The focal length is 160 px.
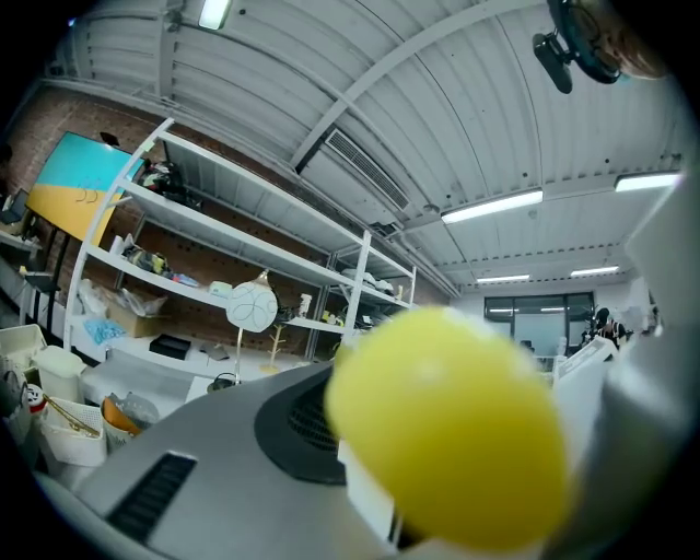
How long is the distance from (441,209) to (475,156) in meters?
0.977

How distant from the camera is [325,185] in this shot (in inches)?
72.19

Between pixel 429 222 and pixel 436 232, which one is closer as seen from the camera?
pixel 429 222

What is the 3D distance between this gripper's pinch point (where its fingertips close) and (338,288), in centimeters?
180.8

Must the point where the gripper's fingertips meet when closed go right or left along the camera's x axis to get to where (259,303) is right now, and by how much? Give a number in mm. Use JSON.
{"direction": "left", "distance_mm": 230}

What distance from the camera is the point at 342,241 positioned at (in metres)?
1.703

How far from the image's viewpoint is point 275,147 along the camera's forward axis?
165.8 centimetres

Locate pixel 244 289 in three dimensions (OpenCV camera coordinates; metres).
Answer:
(-0.264, 0.027, 0.360)

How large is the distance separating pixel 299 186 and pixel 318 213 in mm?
939

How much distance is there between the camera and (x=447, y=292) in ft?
15.403

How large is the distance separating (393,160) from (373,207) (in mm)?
630

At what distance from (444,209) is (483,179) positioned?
744mm

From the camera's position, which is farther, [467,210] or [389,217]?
[389,217]

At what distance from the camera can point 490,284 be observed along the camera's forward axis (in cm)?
429.2

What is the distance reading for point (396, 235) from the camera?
8.695 feet

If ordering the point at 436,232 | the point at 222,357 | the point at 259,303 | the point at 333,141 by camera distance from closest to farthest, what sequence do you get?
the point at 259,303, the point at 222,357, the point at 333,141, the point at 436,232

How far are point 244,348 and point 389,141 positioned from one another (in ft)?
7.813

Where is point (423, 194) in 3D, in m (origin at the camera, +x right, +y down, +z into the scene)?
(0.982, -1.169, 2.051)

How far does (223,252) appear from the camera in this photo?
4.177 feet

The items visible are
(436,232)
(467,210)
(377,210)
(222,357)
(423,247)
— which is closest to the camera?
(222,357)

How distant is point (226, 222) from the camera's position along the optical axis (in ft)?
4.336

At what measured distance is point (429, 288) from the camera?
13.471ft

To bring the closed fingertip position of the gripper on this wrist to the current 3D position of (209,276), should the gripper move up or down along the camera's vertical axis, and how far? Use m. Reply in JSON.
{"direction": "up", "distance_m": 0.072}

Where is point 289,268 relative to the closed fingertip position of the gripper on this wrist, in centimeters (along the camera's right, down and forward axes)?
(-58.5, -14.1, 133.0)

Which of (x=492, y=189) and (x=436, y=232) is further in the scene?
(x=436, y=232)

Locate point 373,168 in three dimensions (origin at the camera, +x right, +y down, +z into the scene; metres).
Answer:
(0.223, -1.191, 1.603)

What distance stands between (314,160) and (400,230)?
1574 millimetres
